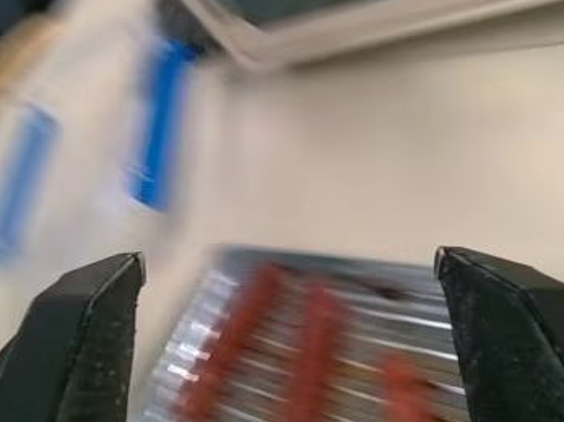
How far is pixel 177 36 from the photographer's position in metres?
0.483

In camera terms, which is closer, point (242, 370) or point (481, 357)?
point (481, 357)

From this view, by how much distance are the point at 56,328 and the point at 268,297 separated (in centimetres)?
25.8

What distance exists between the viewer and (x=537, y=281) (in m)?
0.082

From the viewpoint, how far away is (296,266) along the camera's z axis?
33.2 centimetres

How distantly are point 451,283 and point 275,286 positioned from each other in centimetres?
23.1

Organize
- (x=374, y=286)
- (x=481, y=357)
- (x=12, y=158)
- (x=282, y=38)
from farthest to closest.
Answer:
(x=12, y=158) → (x=282, y=38) → (x=374, y=286) → (x=481, y=357)

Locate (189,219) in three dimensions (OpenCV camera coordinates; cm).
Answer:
(-6.0, 0.6, 41.6)

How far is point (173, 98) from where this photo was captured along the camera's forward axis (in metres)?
0.434

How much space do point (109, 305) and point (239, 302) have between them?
0.249 metres

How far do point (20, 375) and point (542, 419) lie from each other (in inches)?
2.19

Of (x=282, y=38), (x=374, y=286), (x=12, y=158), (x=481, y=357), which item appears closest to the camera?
(x=481, y=357)

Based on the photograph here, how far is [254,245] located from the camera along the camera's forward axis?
1.205ft

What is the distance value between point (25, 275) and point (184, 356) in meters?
0.221

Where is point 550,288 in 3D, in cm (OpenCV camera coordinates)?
(3.3, 0.9, 7.9)

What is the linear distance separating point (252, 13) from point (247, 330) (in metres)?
0.199

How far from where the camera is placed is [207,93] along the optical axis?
0.488 meters

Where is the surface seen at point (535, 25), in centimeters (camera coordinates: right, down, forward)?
(13.2, -9.7, 33.7)

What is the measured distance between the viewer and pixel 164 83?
1.439 ft

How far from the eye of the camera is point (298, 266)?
0.331 meters

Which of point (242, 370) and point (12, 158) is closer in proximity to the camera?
point (242, 370)

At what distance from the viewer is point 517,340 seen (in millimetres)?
77

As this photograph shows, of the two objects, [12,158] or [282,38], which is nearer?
[282,38]
